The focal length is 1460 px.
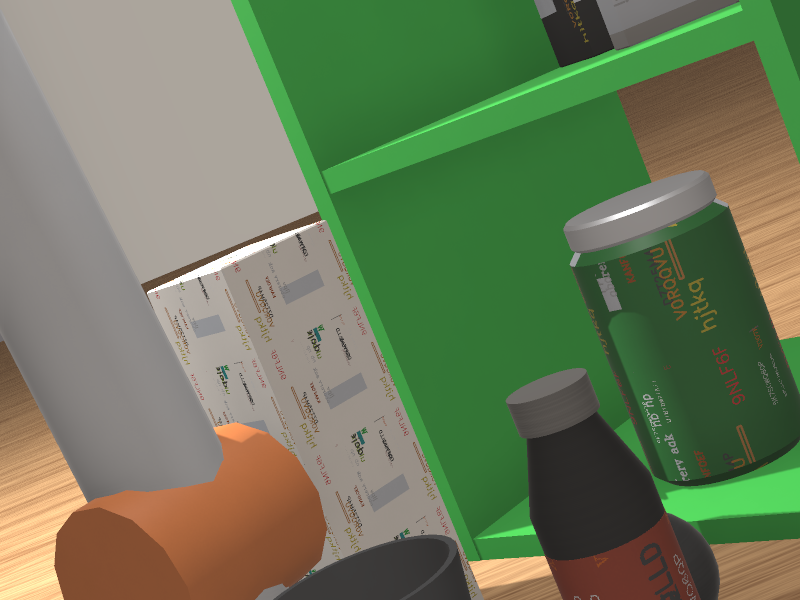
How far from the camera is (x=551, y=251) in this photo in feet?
2.902

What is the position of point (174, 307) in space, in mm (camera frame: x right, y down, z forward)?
(-108, 4, 699)

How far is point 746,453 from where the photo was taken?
716 mm

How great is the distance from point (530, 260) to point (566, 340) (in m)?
0.054

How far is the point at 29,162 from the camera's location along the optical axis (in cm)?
61.2

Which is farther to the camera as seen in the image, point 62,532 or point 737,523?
point 737,523

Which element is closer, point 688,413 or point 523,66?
point 688,413

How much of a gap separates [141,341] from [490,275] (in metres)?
0.277

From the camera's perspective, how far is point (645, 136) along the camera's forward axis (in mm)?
2902

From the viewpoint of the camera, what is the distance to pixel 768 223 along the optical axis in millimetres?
1438

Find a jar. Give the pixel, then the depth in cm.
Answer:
[685,330], 70.8 cm

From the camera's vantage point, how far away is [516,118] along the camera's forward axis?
671 millimetres

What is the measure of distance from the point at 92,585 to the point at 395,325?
0.767ft

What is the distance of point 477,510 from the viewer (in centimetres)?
80.3

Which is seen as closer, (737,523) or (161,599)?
(161,599)

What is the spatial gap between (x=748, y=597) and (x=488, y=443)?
0.231 m

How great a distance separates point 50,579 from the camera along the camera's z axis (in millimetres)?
1178

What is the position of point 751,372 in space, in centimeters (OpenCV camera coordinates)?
(17.2, 3.6, 71.5)
